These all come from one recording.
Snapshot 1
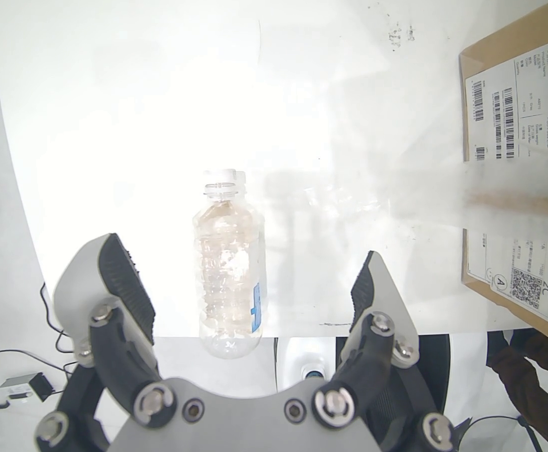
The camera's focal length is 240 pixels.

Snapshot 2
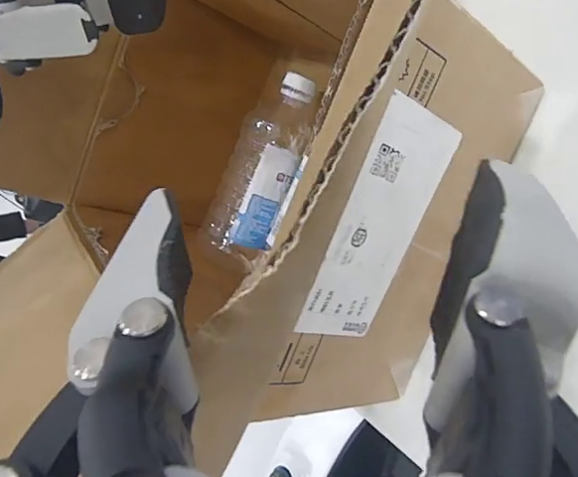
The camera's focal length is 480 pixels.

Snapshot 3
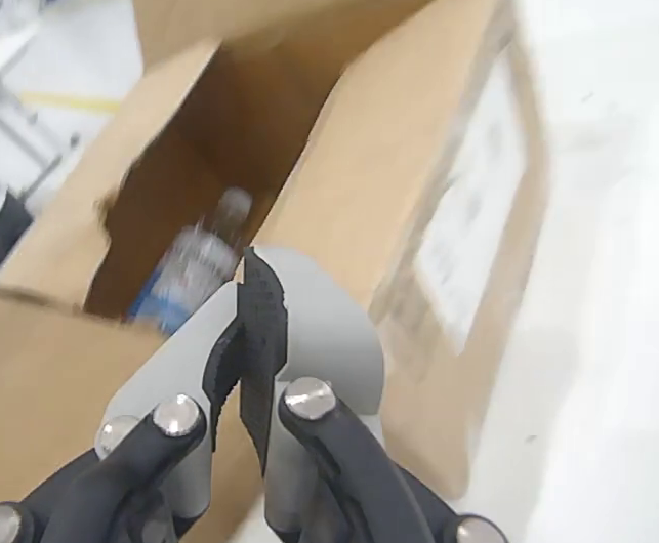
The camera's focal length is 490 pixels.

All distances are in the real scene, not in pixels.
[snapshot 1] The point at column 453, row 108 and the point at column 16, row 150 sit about 18.1 inches from each other.
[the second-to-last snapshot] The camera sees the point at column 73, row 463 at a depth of 3.2 inches.
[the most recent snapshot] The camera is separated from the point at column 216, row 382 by 3.8 inches.
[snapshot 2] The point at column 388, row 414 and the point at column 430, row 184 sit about 6.6 inches from each other.
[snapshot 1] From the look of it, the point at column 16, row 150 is 8.9 inches from the camera.
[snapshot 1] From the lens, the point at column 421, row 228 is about 10.6 inches away.
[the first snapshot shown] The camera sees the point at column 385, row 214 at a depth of 10.4 inches.
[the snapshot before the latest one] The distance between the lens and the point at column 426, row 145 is 8.8 inches.
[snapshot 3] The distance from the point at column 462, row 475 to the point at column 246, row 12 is 11.9 inches.
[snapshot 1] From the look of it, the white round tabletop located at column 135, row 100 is 9.0 inches from the camera.
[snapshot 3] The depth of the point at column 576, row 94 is 15.2 inches.
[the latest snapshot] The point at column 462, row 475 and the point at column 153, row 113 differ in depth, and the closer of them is the point at column 462, row 475.
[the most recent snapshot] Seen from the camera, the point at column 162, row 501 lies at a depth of 3.0 inches.
